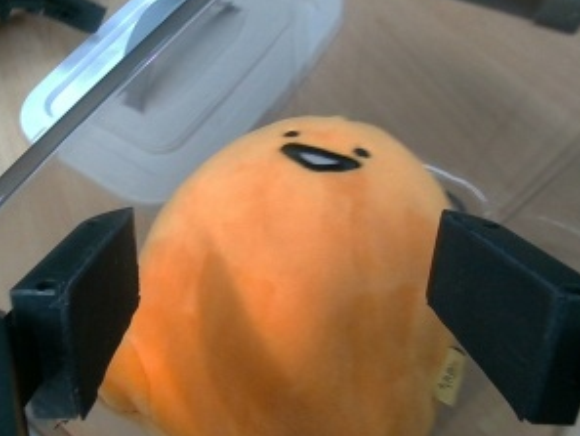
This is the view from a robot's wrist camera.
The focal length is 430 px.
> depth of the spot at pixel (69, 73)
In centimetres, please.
The depth is 31.7 centimetres.
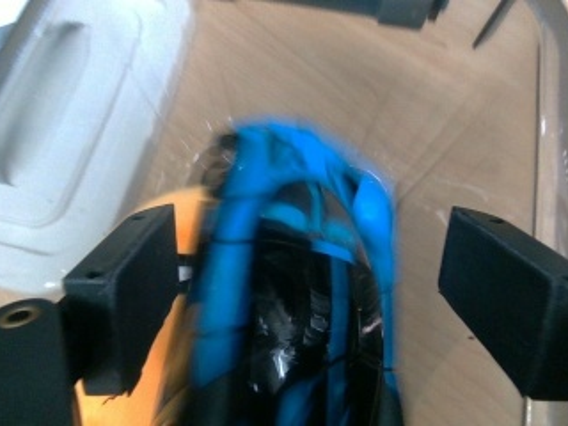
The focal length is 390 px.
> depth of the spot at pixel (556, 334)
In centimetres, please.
The depth is 6.7 centimetres.
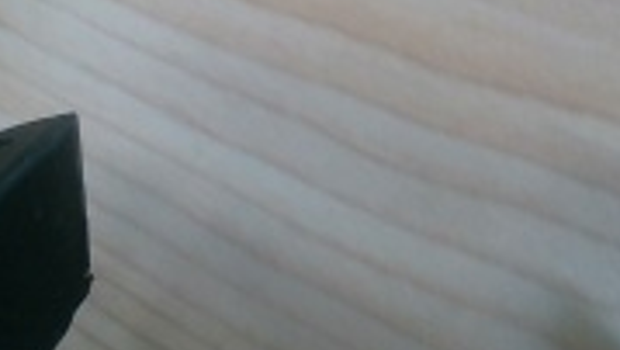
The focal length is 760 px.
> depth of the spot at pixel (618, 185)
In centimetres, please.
The depth is 12.3 centimetres.
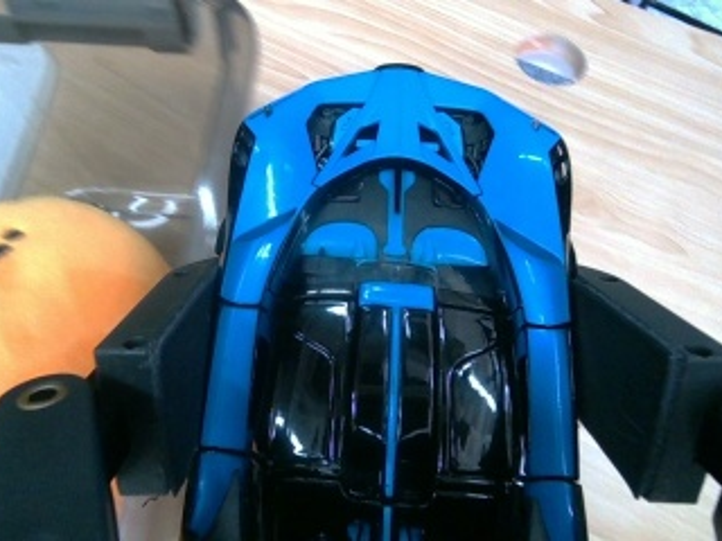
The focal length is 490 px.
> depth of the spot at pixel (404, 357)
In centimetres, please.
The depth is 7.3 centimetres.
